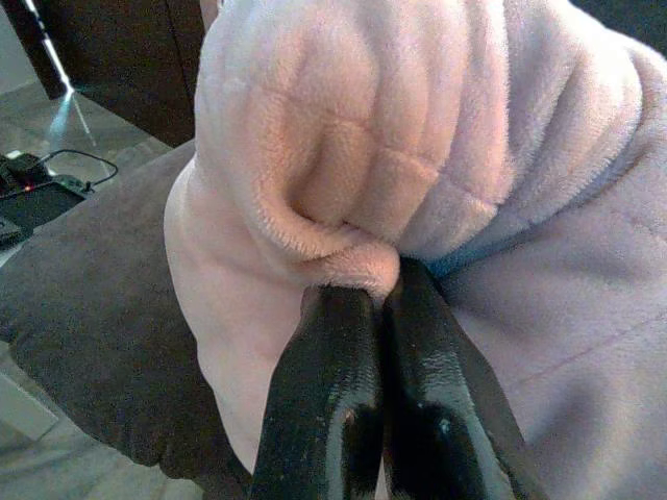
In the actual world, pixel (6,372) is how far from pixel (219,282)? Somewhere around 102.0 cm.
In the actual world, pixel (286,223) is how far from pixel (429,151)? Somewhere around 2.6 cm.
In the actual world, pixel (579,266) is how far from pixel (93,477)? Somewhere around 91.5 cm.
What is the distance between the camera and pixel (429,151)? Around 7.0 cm.
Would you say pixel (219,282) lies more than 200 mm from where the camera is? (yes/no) no
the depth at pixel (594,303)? Close to 8.2 cm.
